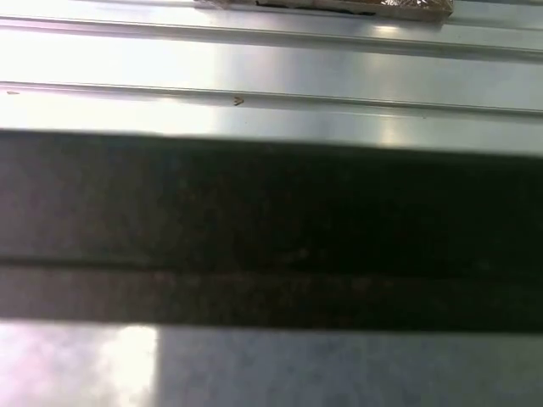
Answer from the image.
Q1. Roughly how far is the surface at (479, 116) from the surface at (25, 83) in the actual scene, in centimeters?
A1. It's about 27.2cm.

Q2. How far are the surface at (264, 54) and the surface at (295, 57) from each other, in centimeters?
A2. It comes to 1.9cm.

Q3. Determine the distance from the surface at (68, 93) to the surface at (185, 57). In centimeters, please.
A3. Around 7.2cm.

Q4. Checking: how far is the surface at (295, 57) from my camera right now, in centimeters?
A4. 20.5cm from the camera.

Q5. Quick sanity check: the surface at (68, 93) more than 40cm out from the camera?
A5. nope

